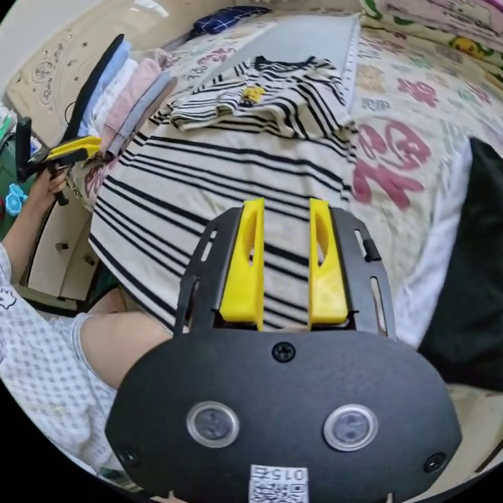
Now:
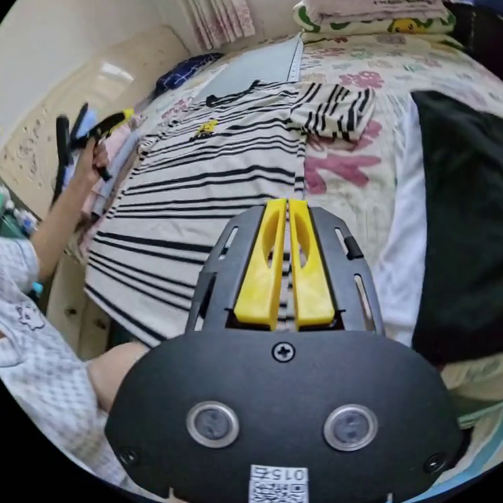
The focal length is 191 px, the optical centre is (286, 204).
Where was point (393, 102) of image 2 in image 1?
[444, 128]
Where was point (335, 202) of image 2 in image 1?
[376, 216]
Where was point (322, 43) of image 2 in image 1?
[380, 32]
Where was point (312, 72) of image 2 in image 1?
[369, 63]
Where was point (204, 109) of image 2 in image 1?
[250, 70]
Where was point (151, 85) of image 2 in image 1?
[188, 26]
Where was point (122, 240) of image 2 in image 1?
[139, 197]
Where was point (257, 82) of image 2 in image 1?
[312, 58]
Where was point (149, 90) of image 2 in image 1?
[185, 30]
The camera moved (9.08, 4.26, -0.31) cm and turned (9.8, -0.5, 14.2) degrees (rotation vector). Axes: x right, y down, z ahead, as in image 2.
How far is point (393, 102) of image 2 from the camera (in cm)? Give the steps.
Match in image 1: (444, 128)
Lens distortion: too large to triangulate
Estimated depth ≈ 43.5 cm
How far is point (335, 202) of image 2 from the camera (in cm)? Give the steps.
Match in image 1: (376, 216)
Lens distortion: too large to triangulate
Estimated depth ≈ 32.7 cm
